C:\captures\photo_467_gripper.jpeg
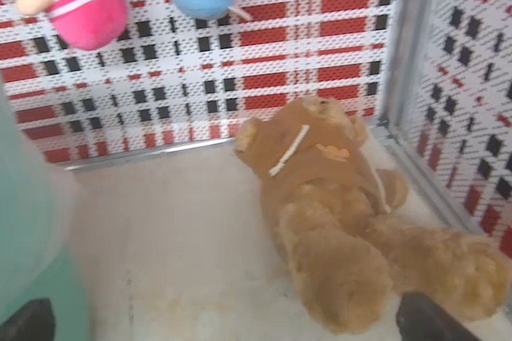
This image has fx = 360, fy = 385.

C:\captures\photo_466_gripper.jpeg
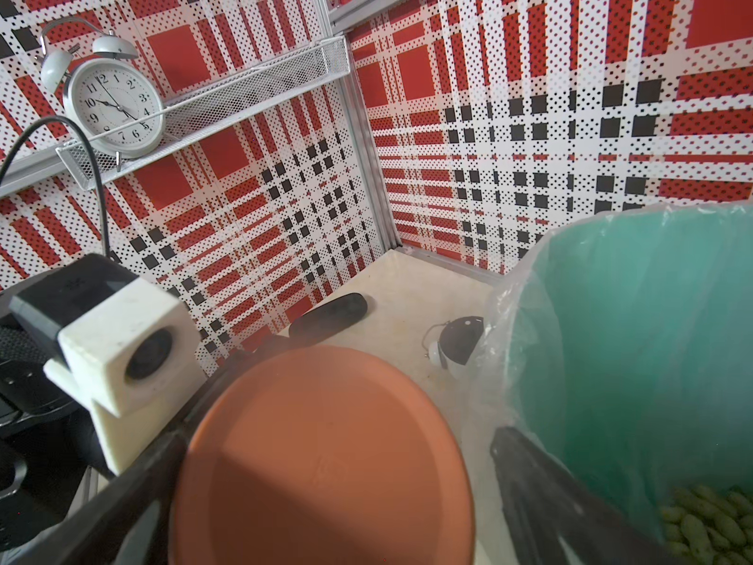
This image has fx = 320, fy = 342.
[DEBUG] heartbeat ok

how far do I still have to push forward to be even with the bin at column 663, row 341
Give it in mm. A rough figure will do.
123

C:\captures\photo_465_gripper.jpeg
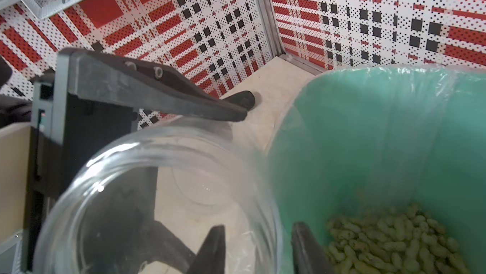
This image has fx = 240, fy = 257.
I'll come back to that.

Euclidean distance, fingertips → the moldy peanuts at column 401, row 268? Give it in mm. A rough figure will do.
324

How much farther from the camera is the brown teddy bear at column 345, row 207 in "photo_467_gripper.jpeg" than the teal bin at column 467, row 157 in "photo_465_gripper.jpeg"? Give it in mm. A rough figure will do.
86

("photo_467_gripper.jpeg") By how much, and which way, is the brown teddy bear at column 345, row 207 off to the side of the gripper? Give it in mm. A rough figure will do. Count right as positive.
+113

